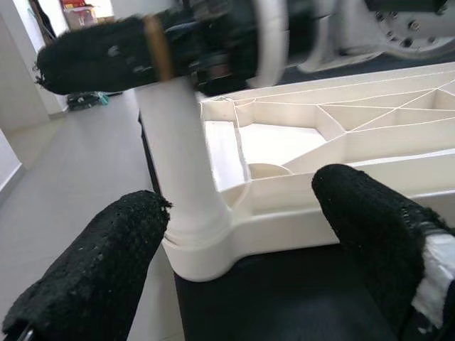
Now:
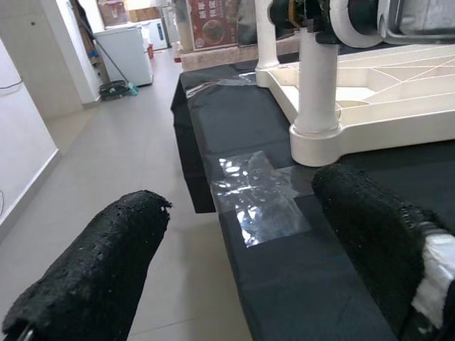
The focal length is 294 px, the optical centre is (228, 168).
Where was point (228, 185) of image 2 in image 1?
hidden
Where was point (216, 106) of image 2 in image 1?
hidden
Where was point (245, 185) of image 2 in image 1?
hidden
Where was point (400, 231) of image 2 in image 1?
on the gripper
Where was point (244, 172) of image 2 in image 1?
hidden
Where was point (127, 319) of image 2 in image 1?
on the gripper
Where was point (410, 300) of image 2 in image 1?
on the gripper
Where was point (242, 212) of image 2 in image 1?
hidden
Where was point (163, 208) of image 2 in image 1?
on the gripper
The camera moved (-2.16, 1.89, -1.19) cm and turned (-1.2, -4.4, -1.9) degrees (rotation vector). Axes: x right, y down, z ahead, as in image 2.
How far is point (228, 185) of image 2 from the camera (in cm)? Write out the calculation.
In image 1: hidden, so can't triangulate
Depth by eye ≈ 31.1 cm
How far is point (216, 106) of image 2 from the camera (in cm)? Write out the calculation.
In image 1: hidden, so can't triangulate
Depth by eye ≈ 53.1 cm
